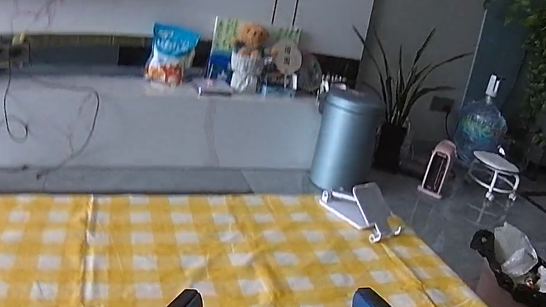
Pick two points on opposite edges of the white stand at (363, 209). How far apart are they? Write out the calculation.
Physical size ≈ 7.7 cm
Opposite edges: (352, 225), (379, 189)
Apparent size = √((379 - 352)² + (225 - 189)²) = 45 px
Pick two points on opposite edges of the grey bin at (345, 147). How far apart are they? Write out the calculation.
Physical size ≈ 23.3 cm
Opposite edges: (319, 136), (374, 146)
Apparent size = √((374 - 319)² + (146 - 136)²) = 56 px
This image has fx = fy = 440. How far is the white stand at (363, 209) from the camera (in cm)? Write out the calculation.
Depth = focal length × physical size / apparent size = 440 × 7.7 / 45 = 75.3 cm
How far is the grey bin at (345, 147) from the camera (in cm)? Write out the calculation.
Depth = focal length × physical size / apparent size = 440 × 23.3 / 56 = 183.1 cm
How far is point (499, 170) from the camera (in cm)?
203.5
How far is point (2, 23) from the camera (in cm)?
147.4
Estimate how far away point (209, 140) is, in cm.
177.7
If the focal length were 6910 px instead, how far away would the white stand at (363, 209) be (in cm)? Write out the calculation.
Depth = focal length × physical size / apparent size = 6910 × 7.7 / 45 = 1182.4 cm
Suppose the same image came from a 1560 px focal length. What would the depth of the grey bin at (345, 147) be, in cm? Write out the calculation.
Depth = focal length × physical size / apparent size = 1560 × 23.3 / 56 = 649.1 cm
